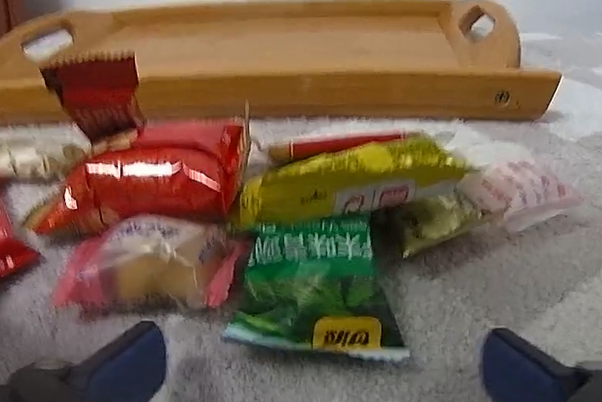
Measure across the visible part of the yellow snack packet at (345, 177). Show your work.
Actual size ~ 1.9 cm
Edges: (340, 151), (354, 213)
Apparent size = sqrt((354 - 340)**2 + (213 - 151)**2) = 64 px
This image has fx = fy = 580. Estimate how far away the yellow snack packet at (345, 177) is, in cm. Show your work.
Depth = focal length * actual size / apparent size = 580 * 1.9 / 64 = 17.2 cm
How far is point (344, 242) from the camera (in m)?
0.171
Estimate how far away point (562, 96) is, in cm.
33.9
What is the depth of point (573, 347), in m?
0.165
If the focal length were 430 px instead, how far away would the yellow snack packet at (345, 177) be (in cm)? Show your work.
Depth = focal length * actual size / apparent size = 430 * 1.9 / 64 = 12.8 cm
